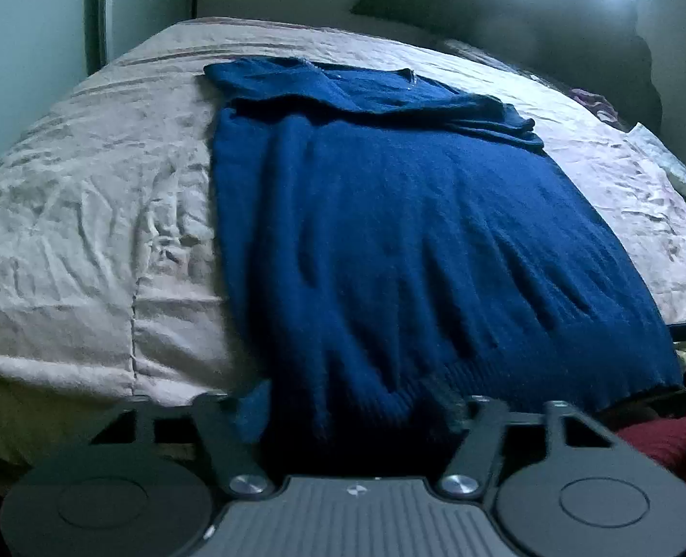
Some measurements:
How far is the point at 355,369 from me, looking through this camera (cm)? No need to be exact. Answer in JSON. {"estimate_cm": 15}
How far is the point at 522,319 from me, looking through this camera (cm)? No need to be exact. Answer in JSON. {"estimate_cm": 20}
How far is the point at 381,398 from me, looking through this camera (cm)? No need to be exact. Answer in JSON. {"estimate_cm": 15}
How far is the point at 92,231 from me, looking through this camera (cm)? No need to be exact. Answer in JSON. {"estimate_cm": 18}
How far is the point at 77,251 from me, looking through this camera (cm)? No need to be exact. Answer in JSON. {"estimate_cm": 17}
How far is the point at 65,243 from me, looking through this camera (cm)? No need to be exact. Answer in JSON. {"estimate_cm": 17}
